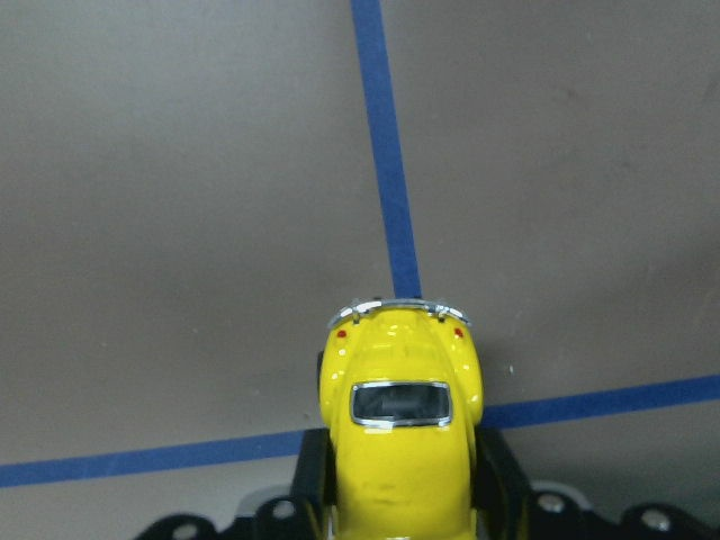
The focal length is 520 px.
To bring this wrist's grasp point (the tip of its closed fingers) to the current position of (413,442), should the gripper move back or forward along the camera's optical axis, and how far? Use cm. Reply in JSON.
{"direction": "back", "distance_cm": 2.0}

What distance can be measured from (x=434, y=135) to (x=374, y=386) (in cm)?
9.1

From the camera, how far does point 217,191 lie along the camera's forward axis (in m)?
0.192

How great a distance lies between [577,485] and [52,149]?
0.237 meters

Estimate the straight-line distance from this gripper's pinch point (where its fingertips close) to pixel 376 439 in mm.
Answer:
24

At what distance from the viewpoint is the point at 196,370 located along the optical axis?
20.4 centimetres

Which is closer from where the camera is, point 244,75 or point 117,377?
point 244,75

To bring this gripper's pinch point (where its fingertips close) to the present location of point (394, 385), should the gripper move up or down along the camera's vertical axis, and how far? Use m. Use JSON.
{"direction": "up", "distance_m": 0.026}

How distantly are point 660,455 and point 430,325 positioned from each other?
11.3 cm

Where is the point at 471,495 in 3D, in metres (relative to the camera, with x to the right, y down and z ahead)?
(0.031, 0.062, 0.144)

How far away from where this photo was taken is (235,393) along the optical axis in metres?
0.205

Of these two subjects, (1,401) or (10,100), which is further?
(1,401)

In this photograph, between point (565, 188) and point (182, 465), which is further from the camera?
point (182, 465)

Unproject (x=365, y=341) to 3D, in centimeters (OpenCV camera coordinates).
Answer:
(0.1, 2.2, 16.1)

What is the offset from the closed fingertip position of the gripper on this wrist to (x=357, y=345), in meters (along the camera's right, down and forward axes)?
(-0.014, -0.035, 0.002)

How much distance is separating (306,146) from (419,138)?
0.040m

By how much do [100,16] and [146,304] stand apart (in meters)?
0.105

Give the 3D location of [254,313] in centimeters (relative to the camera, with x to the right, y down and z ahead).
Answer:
(-4.1, 1.6, 19.9)

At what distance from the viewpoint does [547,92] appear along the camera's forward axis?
0.592 feet

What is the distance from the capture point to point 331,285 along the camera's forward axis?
0.196 m

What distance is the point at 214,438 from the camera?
0.685 feet

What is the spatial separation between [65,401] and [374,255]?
0.138m

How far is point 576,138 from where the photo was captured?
183 mm

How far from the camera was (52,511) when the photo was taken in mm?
218

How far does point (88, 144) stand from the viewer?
192mm
